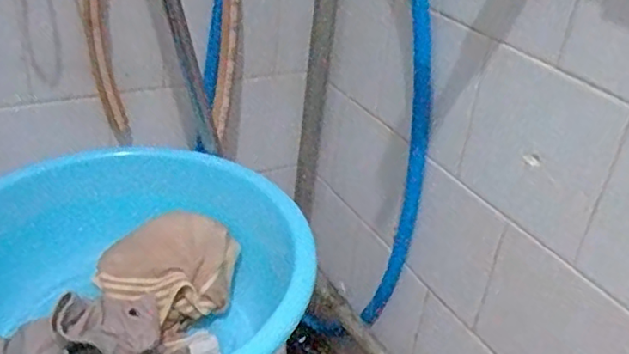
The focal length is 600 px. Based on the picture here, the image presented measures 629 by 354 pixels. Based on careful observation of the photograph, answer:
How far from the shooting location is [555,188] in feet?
1.697

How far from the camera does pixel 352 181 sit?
81.2 cm

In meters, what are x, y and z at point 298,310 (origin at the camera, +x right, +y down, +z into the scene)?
(-0.013, 0.110, 0.493)

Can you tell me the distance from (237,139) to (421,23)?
331 mm

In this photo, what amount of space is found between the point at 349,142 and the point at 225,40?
206 millimetres

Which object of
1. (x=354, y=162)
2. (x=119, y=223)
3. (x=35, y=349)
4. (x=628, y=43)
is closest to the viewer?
(x=628, y=43)

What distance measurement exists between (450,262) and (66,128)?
47.4cm

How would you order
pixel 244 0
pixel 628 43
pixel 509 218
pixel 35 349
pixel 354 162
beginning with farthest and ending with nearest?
1. pixel 354 162
2. pixel 244 0
3. pixel 509 218
4. pixel 35 349
5. pixel 628 43

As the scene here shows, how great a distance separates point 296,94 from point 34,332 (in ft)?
1.576

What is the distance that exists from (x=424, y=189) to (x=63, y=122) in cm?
42.8

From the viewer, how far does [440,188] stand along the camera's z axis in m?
0.646

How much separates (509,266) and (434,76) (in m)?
0.204

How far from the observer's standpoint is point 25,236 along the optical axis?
591mm

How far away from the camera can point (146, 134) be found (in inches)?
30.22

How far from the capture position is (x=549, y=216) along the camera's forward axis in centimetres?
52.9

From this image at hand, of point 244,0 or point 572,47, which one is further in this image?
point 244,0

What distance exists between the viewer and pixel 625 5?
0.431m

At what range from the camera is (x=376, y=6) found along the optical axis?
686 millimetres

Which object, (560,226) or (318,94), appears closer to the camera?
(560,226)

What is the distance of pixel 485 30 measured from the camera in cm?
54.8

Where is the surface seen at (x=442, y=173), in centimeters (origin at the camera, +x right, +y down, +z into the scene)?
(13.6, -0.3, 64.0)

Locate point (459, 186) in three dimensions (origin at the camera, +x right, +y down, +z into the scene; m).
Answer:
(0.150, 0.010, 0.622)

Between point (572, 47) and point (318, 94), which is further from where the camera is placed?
point (318, 94)
